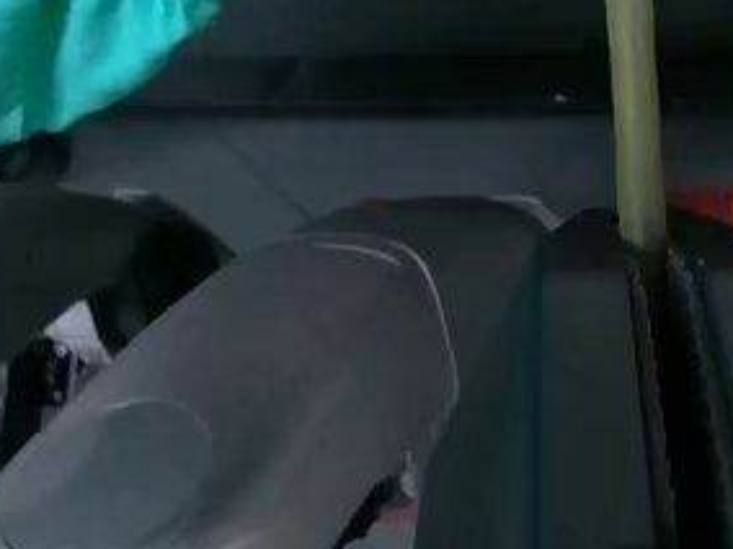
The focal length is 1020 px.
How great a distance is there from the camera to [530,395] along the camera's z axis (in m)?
0.07

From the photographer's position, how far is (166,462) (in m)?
0.28

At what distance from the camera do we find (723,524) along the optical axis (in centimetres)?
6.2

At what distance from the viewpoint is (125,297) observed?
664 mm

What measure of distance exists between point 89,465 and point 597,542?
0.24 meters

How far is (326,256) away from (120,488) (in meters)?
0.11

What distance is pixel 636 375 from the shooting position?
0.222 feet

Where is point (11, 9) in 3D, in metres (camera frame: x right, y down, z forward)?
(-0.057, -0.044, 0.172)

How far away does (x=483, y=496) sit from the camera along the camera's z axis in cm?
6.5

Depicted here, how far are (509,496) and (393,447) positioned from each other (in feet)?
0.86

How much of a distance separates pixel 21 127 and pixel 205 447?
11.1 centimetres

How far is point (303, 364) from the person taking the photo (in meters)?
0.30

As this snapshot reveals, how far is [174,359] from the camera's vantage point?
308 millimetres

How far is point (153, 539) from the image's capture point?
26.3 cm

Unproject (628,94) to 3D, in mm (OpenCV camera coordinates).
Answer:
(23, -16, 87)

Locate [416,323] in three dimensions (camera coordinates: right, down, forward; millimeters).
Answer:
(17, 15, 338)
